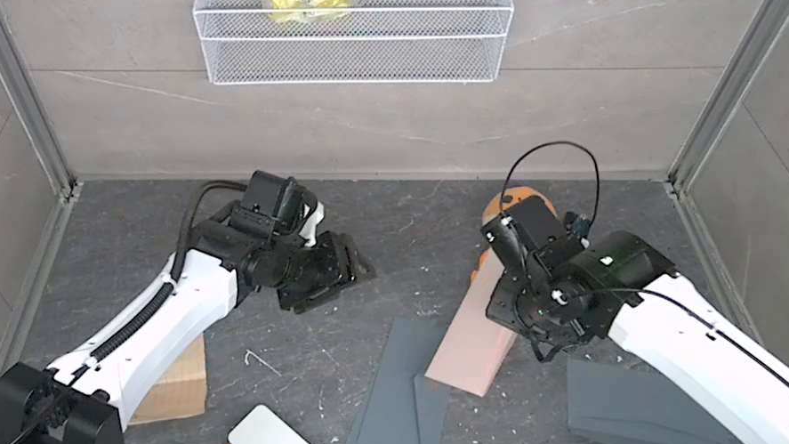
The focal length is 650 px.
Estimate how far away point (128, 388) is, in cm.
49.0
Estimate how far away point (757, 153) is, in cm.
107.6
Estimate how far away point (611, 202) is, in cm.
119.3
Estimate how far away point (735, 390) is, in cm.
46.7
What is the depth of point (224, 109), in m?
1.161
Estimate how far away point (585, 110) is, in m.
1.154
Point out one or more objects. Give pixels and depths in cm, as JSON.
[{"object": "white wire mesh basket", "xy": [272, 23], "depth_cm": 90.7}, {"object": "yellow packet in basket", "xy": [293, 1], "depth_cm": 85.5}]
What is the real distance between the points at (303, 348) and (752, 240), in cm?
77.7
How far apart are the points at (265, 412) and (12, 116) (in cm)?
67.9
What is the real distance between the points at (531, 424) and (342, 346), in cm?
29.8
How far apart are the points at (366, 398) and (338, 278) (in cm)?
28.2
